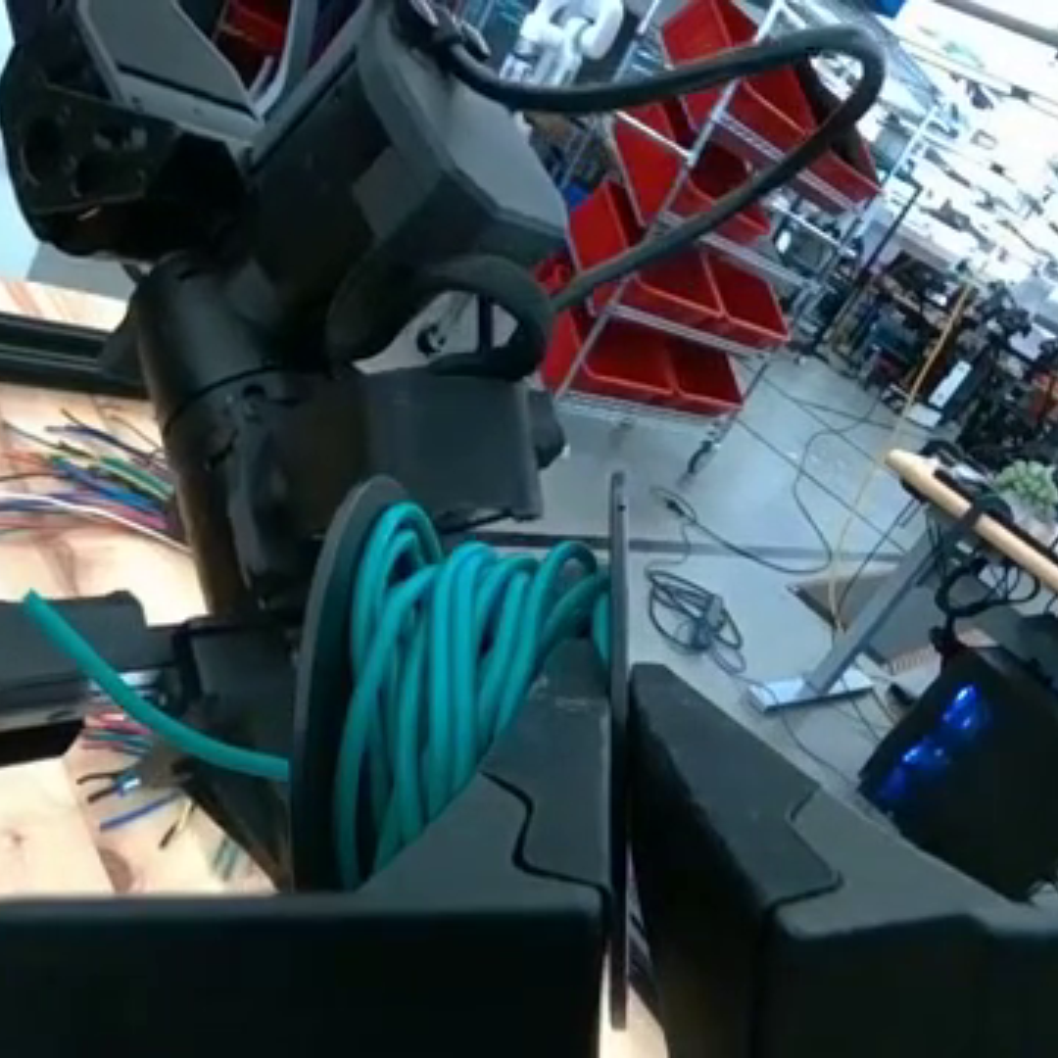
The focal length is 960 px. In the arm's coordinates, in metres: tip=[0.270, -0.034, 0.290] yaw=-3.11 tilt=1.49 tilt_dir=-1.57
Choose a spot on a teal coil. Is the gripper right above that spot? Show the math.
Teal coil: pixel (451, 662)
Where the gripper would land: below the picture
Error right in the picture ≈ -0.019 m
Error up in the picture ≈ 0.005 m
Picture right, in the arm's axes = (cos(yaw), sin(yaw)) = (cos(-3.11), sin(-3.11)) = (-1.000, -0.032)
Picture up, in the arm's axes = (-sin(yaw), cos(yaw)) = (0.032, -1.000)
Move = error right * picture right + error up * picture up = -0.019 * (-1.000, -0.032) + 0.005 * (0.032, -1.000) = (0.019, -0.004) m
Goal = tip + move = (0.270, -0.034) + (0.019, -0.004) = (0.289, -0.038) m
Distance to move = sqrt(0.019^2 + (-0.004)^2) = 0.019 m
Lined up (within 0.02 m)? 0.019 < 0.02, so yes
